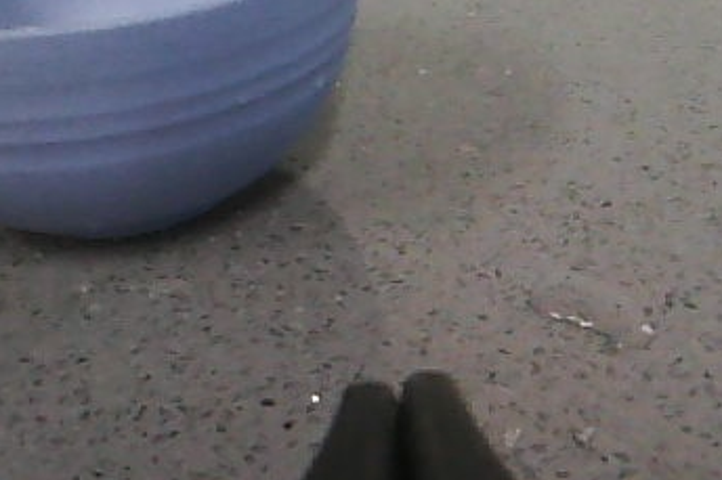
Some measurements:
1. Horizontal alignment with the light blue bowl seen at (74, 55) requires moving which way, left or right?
That's left.
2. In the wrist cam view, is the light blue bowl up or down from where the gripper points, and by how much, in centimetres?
Just 2.0 cm up.
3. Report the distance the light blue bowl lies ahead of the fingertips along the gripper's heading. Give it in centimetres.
It's 10.9 cm.
